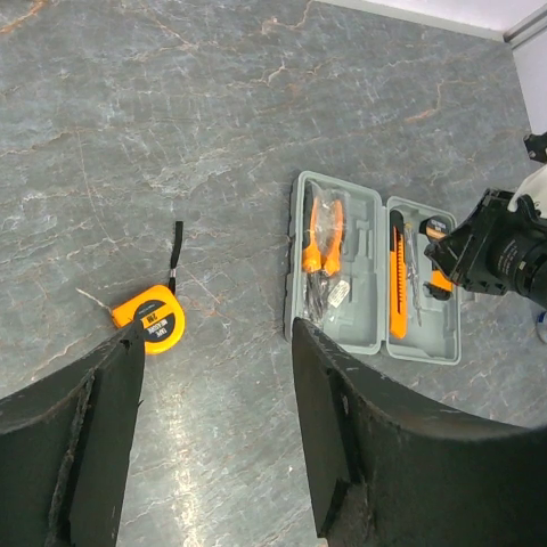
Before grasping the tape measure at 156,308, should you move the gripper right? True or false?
False
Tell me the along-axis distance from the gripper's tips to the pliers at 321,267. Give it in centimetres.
25.0 centimetres
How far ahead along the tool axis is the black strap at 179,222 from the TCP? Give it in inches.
10.3 inches
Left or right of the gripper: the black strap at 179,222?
Left
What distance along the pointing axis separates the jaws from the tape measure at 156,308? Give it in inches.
6.6 inches
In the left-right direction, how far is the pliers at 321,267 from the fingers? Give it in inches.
Right: 4.5 inches
